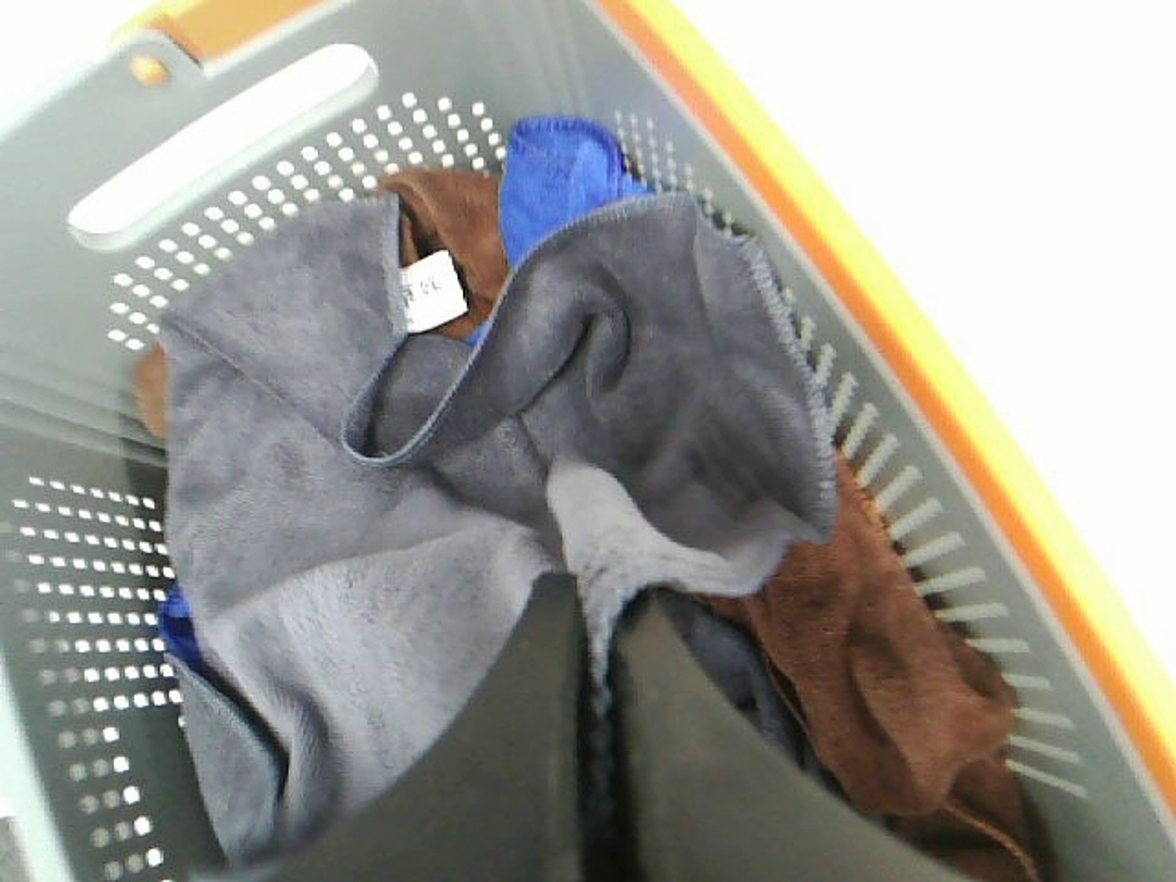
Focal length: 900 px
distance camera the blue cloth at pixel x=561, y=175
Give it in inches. Depth: 13.1 inches.
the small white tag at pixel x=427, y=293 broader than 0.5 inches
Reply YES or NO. YES.
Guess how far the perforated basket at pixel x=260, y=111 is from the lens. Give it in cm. 30.2 centimeters or so.
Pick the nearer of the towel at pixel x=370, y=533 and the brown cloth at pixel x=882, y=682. Pretty sure it's the brown cloth.
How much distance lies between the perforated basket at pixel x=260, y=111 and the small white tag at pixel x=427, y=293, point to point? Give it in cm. Approximately 8.7 centimeters.
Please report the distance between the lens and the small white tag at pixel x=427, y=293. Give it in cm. It's about 35.3 centimeters away.
